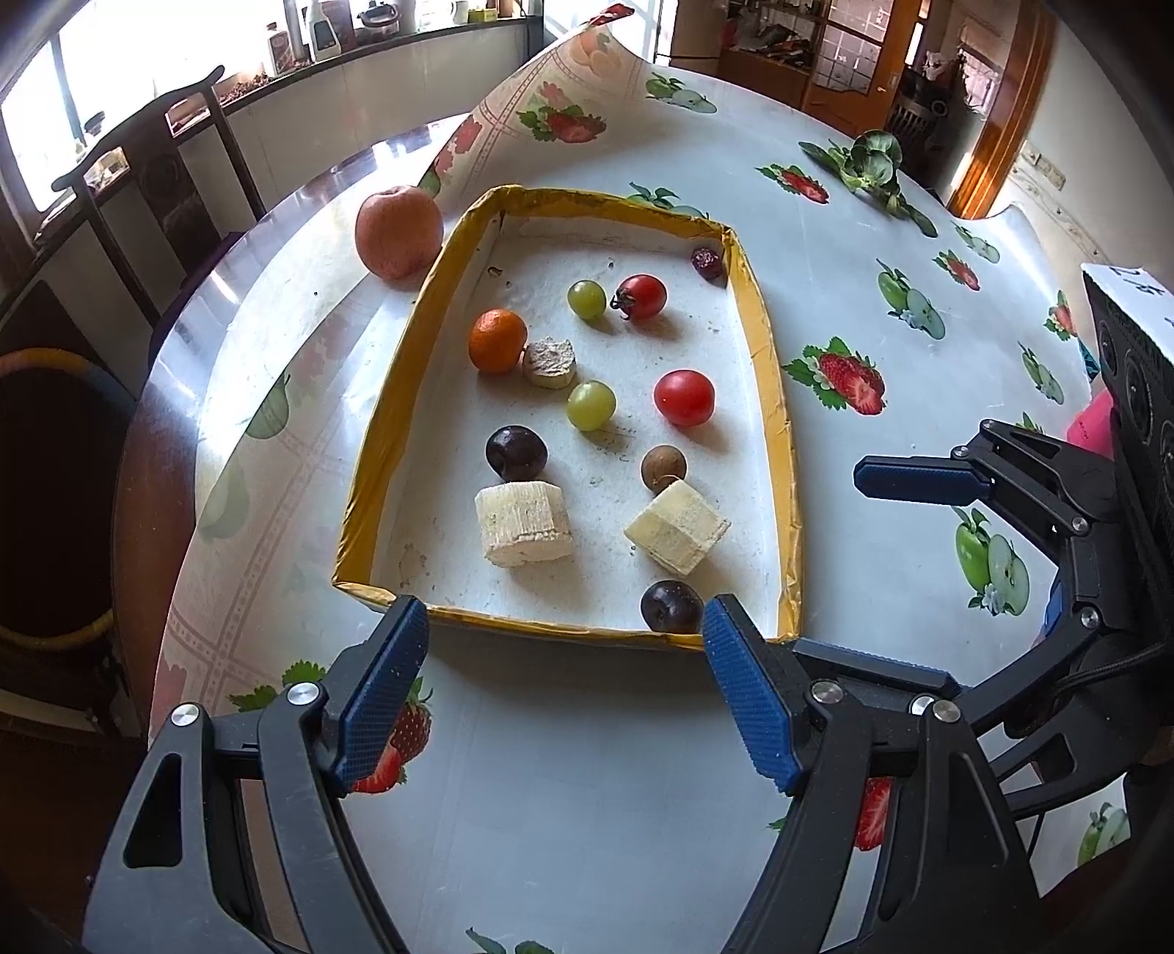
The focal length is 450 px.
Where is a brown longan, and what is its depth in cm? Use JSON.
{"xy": [662, 464], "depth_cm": 20.6}
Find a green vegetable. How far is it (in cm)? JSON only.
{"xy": [870, 158], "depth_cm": 37.3}
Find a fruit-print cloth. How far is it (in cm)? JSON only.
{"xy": [588, 793], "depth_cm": 15.8}
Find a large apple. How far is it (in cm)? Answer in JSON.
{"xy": [398, 230], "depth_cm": 26.7}
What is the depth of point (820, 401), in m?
0.260
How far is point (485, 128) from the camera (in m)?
0.330
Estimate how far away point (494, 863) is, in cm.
14.2
